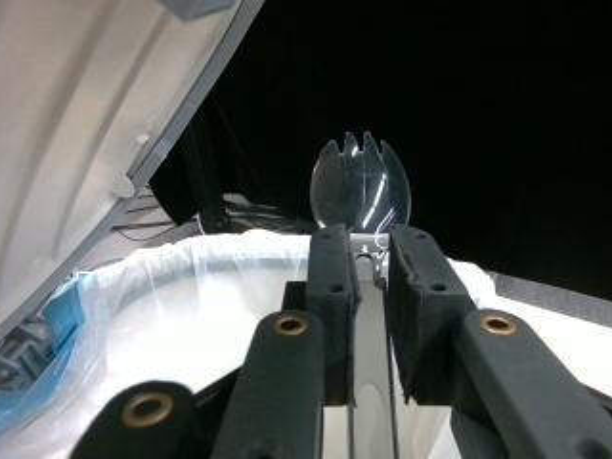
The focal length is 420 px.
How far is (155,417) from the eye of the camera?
0.056 meters

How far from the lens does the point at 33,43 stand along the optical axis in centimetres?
9.2

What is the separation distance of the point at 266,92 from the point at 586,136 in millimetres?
944

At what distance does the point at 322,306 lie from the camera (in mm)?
79

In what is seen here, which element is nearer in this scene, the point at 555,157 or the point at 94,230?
the point at 94,230

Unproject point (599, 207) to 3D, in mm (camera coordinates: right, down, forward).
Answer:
(787, -59, 1053)

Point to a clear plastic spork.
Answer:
[362,180]

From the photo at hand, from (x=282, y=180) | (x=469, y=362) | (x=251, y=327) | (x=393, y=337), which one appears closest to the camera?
(x=469, y=362)

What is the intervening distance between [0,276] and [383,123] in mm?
1179

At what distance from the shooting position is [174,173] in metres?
1.715

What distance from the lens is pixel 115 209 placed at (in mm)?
221

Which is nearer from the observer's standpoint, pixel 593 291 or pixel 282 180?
pixel 593 291

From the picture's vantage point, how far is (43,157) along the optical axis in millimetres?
126

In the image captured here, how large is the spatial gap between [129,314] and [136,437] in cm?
18.9

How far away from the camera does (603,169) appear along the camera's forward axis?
0.997 metres

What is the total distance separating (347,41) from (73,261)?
1.109 meters

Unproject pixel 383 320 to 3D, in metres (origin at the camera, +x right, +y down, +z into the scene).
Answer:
(0.017, 0.020, 0.091)

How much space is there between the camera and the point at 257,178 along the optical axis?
1629mm
